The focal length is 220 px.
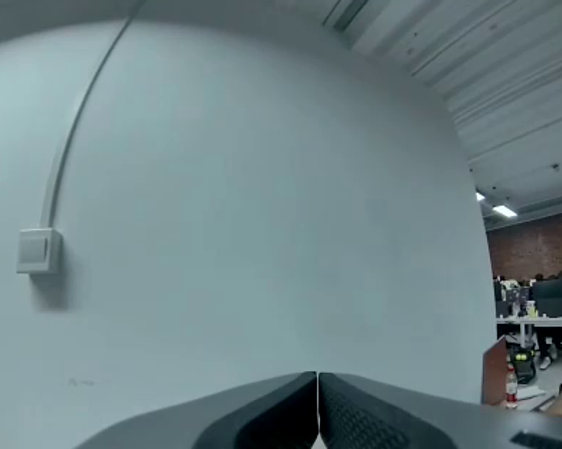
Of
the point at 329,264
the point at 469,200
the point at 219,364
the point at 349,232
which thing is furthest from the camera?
the point at 469,200

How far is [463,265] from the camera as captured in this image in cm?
90.8

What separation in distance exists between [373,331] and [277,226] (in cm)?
44.3

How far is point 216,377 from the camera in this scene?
0.409 m

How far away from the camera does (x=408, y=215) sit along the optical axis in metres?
0.810

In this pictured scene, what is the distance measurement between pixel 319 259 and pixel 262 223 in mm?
183

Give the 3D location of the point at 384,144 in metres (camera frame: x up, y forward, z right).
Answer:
(0.362, 0.879, 0.431)

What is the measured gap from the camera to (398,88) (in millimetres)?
1148

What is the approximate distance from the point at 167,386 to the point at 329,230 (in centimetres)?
57.1

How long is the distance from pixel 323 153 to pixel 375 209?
0.875 feet

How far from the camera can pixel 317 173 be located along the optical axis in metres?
0.686

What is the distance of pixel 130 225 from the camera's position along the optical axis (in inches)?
18.01

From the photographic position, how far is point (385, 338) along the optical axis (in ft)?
1.950

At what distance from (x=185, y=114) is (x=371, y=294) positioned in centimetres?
76.3

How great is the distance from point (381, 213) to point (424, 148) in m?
0.635

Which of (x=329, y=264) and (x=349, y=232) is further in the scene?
(x=349, y=232)

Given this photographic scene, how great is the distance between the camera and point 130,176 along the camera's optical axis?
1.604ft

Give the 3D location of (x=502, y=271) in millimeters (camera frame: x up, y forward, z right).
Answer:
(-1051, 4243, 6253)

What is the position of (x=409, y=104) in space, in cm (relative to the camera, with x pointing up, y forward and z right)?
(76.3, 113.8, 73.7)

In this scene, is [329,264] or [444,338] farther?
[444,338]

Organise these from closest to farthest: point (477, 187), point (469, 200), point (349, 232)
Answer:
point (349, 232)
point (469, 200)
point (477, 187)

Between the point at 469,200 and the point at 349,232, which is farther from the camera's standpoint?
the point at 469,200

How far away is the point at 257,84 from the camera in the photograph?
717 mm
